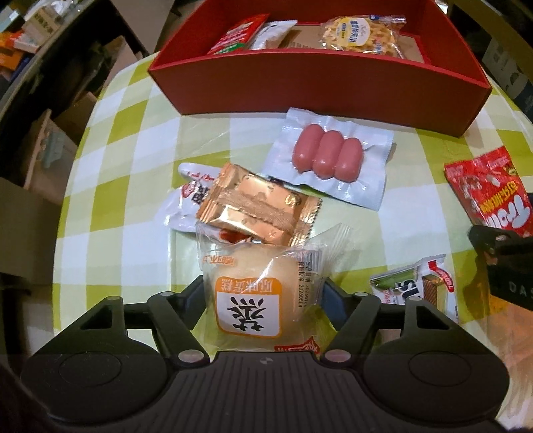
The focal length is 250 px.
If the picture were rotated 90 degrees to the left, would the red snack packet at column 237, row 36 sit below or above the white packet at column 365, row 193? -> below
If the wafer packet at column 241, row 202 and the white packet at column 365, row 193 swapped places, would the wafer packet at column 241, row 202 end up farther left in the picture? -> no
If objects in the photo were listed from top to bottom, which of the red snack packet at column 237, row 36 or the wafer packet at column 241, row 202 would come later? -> the wafer packet
